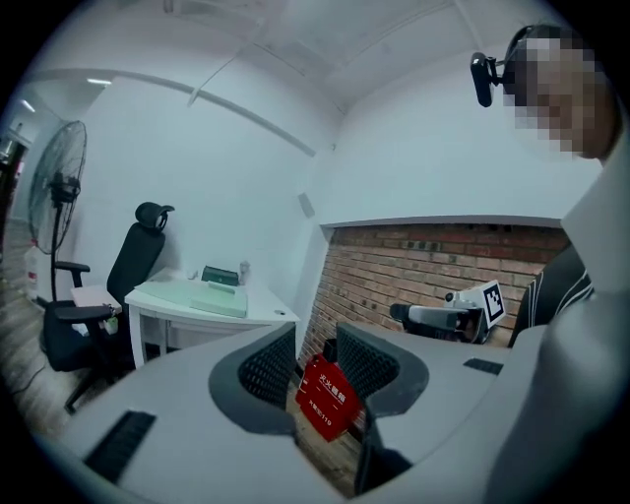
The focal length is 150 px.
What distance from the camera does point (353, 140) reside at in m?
1.236

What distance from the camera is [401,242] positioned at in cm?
81.3

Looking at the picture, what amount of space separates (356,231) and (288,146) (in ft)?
3.307

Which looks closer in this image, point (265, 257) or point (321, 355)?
point (321, 355)

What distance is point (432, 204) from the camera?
0.599m

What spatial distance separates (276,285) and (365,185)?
107.9 cm

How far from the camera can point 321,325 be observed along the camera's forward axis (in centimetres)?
113.3

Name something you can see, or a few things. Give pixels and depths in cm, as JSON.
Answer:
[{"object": "desk", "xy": [256, 310], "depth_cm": 69.2}]

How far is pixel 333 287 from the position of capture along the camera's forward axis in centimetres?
115.8

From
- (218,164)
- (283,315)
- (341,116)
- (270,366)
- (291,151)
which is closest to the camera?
(270,366)

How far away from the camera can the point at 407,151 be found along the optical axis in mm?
759

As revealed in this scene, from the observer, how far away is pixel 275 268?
124.0 cm

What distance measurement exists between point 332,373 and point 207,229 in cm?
123.2

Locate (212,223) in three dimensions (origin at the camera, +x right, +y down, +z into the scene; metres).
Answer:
(-0.740, -0.191, 0.933)

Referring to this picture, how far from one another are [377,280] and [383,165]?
77.6 cm

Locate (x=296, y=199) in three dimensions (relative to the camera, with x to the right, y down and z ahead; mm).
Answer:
(-169, -468, 1308)

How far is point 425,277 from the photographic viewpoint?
652mm
